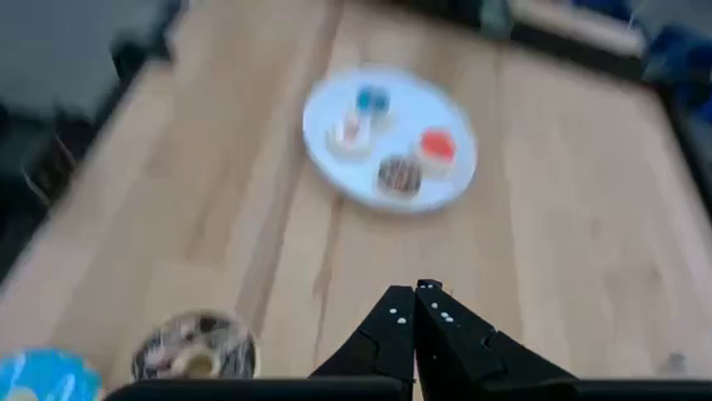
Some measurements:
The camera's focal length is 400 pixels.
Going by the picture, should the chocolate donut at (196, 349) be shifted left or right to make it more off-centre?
left

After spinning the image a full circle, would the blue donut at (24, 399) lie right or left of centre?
left

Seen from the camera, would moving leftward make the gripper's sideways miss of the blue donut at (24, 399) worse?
no

